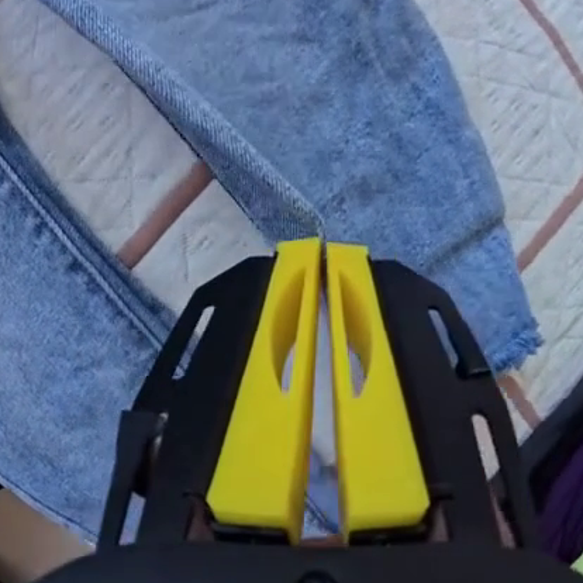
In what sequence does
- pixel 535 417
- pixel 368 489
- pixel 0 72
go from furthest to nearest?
1. pixel 535 417
2. pixel 0 72
3. pixel 368 489

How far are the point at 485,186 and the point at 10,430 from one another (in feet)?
1.265

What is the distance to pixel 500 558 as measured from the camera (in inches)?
1.74

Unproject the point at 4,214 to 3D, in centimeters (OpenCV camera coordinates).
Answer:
(-18.1, -4.9, 21.2)

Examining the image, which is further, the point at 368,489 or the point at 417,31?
the point at 417,31

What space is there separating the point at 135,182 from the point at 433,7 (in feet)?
0.740

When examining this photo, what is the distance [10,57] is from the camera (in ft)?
0.639

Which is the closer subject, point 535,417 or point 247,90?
point 247,90

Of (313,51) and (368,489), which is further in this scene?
(313,51)

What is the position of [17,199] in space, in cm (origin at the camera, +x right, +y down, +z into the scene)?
(-16.9, -5.7, 20.9)

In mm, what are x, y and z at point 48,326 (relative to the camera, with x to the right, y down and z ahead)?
(-161, 22, 235)

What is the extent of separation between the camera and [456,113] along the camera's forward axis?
227 mm

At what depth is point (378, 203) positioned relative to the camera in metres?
0.237

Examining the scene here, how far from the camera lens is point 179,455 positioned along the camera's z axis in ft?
0.225

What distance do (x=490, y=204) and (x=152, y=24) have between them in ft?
0.799

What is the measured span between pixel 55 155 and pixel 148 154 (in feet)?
0.200

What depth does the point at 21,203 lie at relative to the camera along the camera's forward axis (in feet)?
0.691

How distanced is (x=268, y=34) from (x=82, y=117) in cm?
12.2

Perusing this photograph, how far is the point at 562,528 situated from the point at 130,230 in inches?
15.10

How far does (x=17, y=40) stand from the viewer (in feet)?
0.633

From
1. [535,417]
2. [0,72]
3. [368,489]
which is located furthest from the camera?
[535,417]

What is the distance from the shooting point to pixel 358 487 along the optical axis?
0.063m

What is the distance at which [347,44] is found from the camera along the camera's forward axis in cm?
21.2
